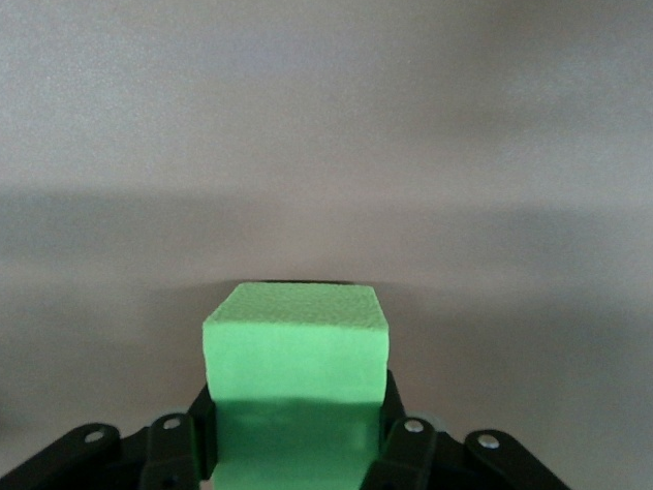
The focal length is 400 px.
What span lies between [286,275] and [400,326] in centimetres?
6.2

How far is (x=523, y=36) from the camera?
175mm

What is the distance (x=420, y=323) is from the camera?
19.9 cm

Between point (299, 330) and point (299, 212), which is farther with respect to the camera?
point (299, 212)

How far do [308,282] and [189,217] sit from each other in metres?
0.062

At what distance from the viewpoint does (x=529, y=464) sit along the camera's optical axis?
0.097 meters

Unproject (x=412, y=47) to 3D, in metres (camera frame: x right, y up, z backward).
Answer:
(0.037, 0.085, -0.173)

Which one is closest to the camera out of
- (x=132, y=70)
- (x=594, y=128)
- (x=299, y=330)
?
(x=299, y=330)

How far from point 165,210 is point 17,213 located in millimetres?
64

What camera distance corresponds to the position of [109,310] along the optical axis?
18.8cm

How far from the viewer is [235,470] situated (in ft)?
0.430

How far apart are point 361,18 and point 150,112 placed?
0.321ft

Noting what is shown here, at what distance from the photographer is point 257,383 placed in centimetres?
12.5

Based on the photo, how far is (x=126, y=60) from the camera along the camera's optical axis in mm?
165

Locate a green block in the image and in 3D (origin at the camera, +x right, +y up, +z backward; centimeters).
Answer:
[297,377], at (-0.9, -4.1, -12.4)

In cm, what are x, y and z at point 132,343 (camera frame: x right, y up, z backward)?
(-9.4, -4.8, -19.3)

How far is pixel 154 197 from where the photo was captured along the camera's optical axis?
17.8 cm

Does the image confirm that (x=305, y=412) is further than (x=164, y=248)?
No
